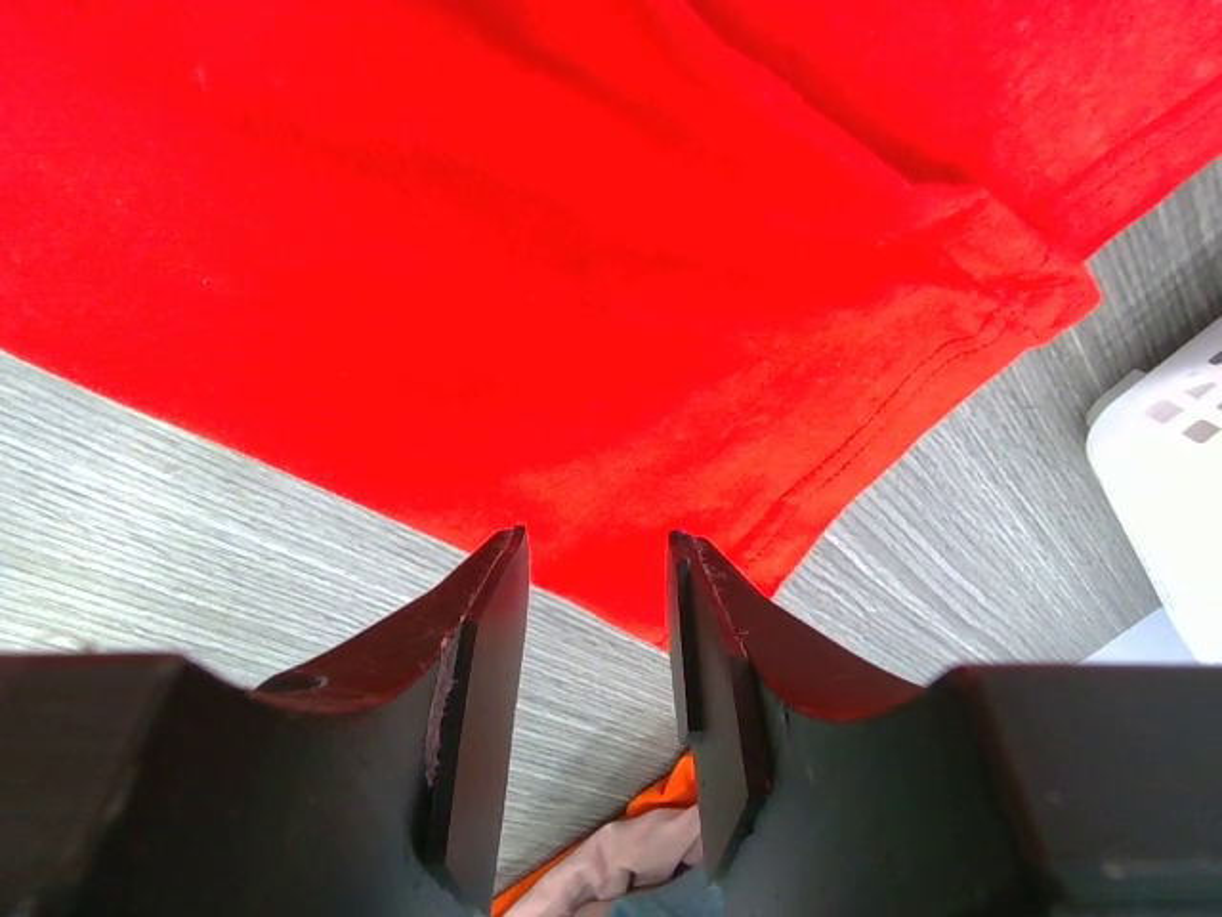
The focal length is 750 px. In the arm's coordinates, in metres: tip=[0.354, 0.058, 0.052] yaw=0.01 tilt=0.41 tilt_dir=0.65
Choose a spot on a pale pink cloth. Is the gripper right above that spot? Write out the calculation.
Pale pink cloth: pixel (638, 851)
Spot straight below the gripper: (553, 448)
Error right in the image ≈ 0.021 m
Error up in the image ≈ -0.182 m
Image right, in the arm's axes = (cos(yaw), sin(yaw)) = (cos(0.01), sin(0.01)) = (1.000, 0.010)
Image up, in the arm's axes = (-sin(yaw), cos(yaw)) = (-0.010, 1.000)
Move = error right × image right + error up × image up = 0.021 × (1.000, 0.010) + (-0.182) × (-0.010, 1.000) = (0.023, -0.182) m
Target = tip + move = (0.354, 0.058) + (0.023, -0.182) = (0.377, -0.124) m
Length of the move = √(0.023² + (-0.182)²) = 0.183 m
Lined up (within 0.02 m)? 0.183 ≥ 0.02, so no
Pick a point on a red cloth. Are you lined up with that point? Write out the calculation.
Red cloth: pixel (600, 272)
Spot straight below the gripper: (553, 448)
Error right in the image ≈ 0.011 m
Error up in the image ≈ 0.043 m
Image right, in the arm's axes = (cos(yaw), sin(yaw)) = (cos(0.01), sin(0.01)) = (1.000, 0.010)
Image up, in the arm's axes = (-sin(yaw), cos(yaw)) = (-0.010, 1.000)
Move = error right × image right + error up × image up = 0.011 × (1.000, 0.010) + 0.043 × (-0.010, 1.000) = (0.011, 0.043) m
Target = tip + move = (0.354, 0.058) + (0.011, 0.043) = (0.365, 0.101) m
Length of the move = √(0.011² + 0.043²) = 0.044 m
Lined up (within 0.02 m)? 0.044 ≥ 0.02, so no
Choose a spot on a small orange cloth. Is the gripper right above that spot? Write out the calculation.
Small orange cloth: pixel (673, 791)
Spot straight below the gripper: (553, 448)
Error right in the image ≈ 0.039 m
Error up in the image ≈ -0.167 m
Image right, in the arm's axes = (cos(yaw), sin(yaw)) = (cos(0.01), sin(0.01)) = (1.000, 0.010)
Image up, in the arm's axes = (-sin(yaw), cos(yaw)) = (-0.010, 1.000)
Move = error right × image right + error up × image up = 0.039 × (1.000, 0.010) + (-0.167) × (-0.010, 1.000) = (0.041, -0.167) m
Target = tip + move = (0.354, 0.058) + (0.041, -0.167) = (0.395, -0.109) m
Length of the move = √(0.041² + (-0.167)²) = 0.172 m
Lined up (within 0.02 m)? 0.172 ≥ 0.02, so no
